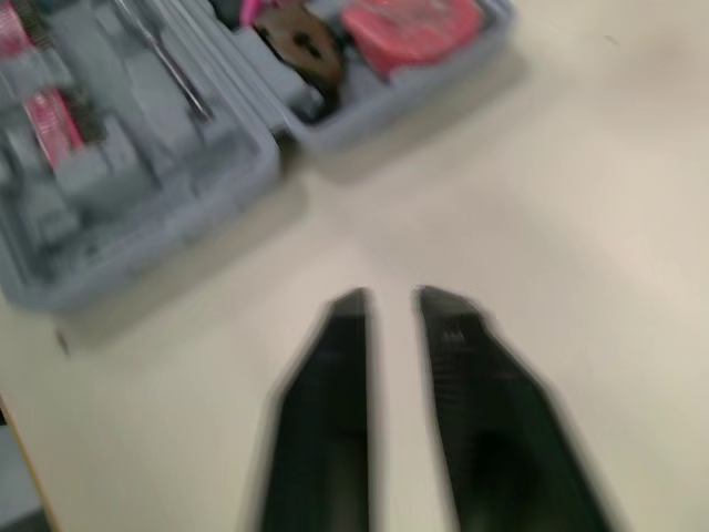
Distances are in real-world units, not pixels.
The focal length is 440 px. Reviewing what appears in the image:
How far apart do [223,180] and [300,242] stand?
0.040m

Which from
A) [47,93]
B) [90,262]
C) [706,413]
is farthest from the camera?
[47,93]

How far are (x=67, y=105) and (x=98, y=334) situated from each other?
116mm

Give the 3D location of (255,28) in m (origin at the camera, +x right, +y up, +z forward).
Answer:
(-0.049, 0.117, 0.213)

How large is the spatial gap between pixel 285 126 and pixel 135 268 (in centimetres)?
8.5

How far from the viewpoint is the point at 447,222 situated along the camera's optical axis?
176mm

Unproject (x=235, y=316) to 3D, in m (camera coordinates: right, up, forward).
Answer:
(-0.047, -0.020, 0.169)

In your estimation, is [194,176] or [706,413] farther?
[194,176]

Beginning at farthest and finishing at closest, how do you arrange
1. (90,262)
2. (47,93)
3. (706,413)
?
1. (47,93)
2. (90,262)
3. (706,413)

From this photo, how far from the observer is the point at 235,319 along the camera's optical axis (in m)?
0.169

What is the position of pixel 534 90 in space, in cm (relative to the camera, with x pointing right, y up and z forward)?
(8.2, 8.0, 19.6)

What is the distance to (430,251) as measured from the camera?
0.565 ft

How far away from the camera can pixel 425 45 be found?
7.26 inches

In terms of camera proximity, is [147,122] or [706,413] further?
[147,122]

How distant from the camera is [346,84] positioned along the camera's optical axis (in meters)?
0.200

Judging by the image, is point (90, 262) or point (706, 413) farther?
point (90, 262)

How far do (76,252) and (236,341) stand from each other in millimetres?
79

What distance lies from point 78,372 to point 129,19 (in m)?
0.184

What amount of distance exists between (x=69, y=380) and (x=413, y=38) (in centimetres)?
20.0

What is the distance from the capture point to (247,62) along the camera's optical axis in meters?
0.201

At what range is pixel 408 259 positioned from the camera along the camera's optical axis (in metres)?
0.172

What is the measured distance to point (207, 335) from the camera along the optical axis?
0.167 m

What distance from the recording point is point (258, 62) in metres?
0.202
